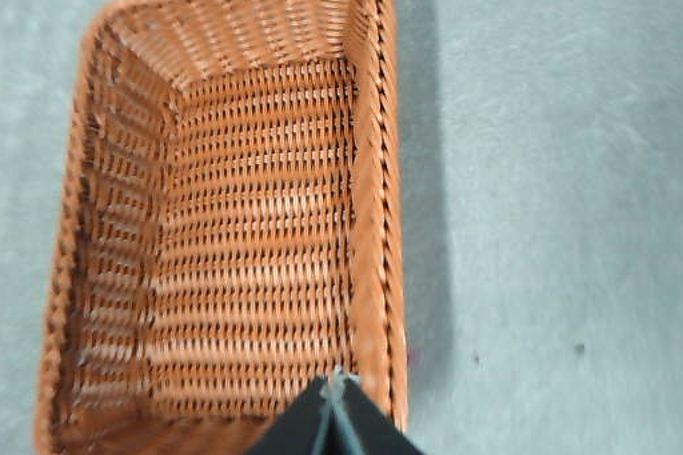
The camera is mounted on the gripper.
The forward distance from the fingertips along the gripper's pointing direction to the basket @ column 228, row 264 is 22.5 cm.
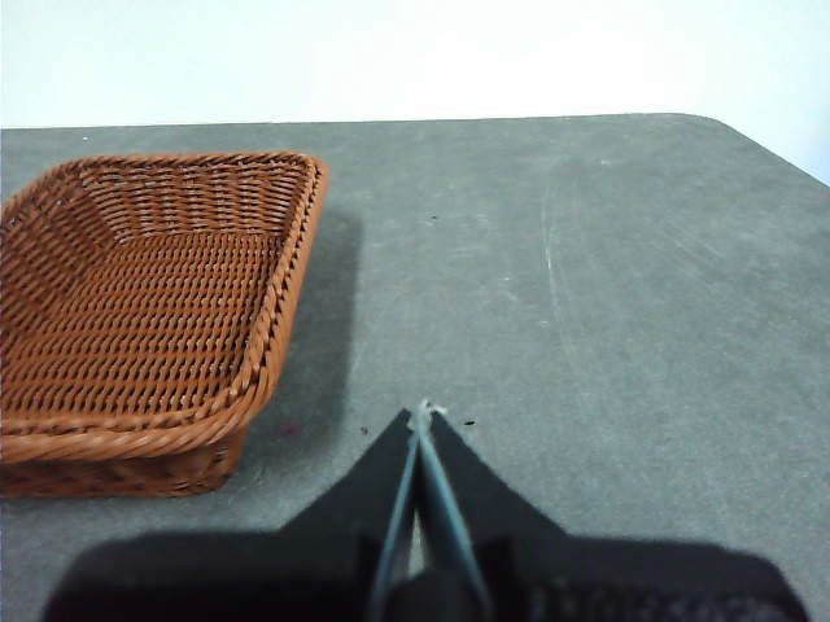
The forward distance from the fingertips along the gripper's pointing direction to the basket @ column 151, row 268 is 26.4 cm.
